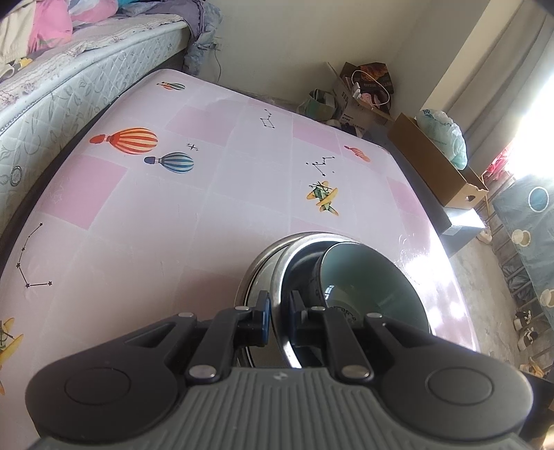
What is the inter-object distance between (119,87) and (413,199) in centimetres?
98.2

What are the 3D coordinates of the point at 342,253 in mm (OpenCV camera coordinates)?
(49, 13, 196)

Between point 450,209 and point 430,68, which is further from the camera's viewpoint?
point 430,68

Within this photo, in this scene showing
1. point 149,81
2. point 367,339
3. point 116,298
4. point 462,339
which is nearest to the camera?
point 367,339

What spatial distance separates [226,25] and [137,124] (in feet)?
5.00

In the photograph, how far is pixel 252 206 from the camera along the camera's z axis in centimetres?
29.8

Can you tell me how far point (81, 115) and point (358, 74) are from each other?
1519 mm

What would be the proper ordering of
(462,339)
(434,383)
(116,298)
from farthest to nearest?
(462,339), (116,298), (434,383)

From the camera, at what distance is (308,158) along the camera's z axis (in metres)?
0.41

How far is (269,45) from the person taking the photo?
4.473 ft

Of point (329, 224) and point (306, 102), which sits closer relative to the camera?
point (329, 224)

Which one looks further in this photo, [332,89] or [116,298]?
[332,89]

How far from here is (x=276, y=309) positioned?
0.437ft

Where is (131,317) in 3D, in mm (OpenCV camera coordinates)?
(-117, 65, 174)

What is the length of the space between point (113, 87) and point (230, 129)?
0.64 m

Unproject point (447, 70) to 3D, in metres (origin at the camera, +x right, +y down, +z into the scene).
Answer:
(0.881, -0.870, 0.925)

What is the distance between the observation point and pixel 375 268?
20.5 cm

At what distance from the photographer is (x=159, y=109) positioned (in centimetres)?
35.1

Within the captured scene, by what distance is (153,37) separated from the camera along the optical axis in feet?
2.33

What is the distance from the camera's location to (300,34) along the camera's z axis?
51.09 inches

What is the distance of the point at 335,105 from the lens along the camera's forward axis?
1510 millimetres

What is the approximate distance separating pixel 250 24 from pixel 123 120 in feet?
4.97

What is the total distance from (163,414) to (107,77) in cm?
90.8
